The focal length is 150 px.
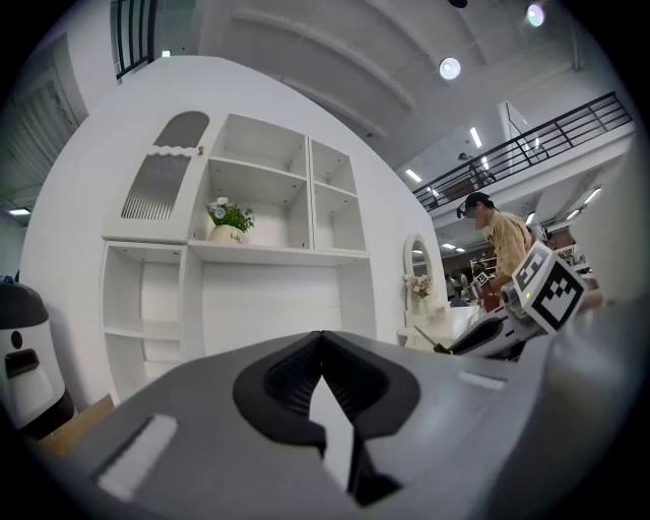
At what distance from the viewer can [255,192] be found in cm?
63.9

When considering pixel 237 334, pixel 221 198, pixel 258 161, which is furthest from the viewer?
pixel 258 161

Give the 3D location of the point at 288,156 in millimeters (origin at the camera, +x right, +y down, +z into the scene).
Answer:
(-191, -589, 790)

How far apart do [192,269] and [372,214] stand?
119.4cm

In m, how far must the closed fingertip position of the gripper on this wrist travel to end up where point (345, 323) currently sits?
0.766

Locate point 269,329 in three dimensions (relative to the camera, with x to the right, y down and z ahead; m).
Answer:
(-0.232, 0.322, 0.627)

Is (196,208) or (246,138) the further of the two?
(246,138)

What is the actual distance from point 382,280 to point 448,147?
646.1cm

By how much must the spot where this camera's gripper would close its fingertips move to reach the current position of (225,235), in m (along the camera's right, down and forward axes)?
(-0.316, -0.126, 0.335)

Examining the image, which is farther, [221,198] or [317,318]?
[317,318]

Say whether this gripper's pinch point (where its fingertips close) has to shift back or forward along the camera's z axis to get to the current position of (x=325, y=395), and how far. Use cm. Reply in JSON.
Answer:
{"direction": "forward", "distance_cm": 30.6}

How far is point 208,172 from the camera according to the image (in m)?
0.441

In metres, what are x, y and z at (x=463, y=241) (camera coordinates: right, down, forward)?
(6.199, -0.718, 5.271)

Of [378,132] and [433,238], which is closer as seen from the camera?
[433,238]

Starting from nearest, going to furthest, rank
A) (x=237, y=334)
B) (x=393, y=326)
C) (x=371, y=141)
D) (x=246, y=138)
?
(x=237, y=334), (x=246, y=138), (x=393, y=326), (x=371, y=141)

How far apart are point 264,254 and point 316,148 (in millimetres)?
660

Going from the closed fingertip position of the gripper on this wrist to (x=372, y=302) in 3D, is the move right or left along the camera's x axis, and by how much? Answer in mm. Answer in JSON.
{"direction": "right", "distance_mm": 218}

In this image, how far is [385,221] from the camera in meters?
1.265

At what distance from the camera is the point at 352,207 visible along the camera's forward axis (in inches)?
30.44

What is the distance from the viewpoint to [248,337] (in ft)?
1.879

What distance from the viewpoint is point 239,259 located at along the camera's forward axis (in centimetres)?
55.4

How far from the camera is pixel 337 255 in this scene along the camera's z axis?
0.597m

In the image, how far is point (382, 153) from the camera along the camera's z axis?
186.69 inches

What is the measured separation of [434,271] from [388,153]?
5105 millimetres

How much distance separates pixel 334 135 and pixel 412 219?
49.23 inches

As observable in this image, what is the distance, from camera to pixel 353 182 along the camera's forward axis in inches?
30.37

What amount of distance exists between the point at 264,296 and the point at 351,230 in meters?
0.532
